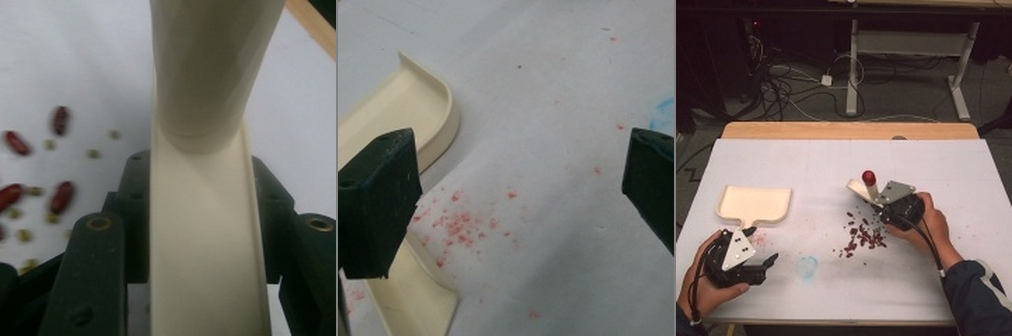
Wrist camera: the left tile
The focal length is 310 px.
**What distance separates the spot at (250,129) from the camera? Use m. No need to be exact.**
0.20

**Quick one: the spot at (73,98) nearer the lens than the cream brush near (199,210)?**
no

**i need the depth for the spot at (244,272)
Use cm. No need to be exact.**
7

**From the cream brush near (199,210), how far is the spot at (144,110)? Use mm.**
108

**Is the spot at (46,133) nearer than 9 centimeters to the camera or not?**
no

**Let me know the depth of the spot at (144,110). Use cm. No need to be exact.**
18

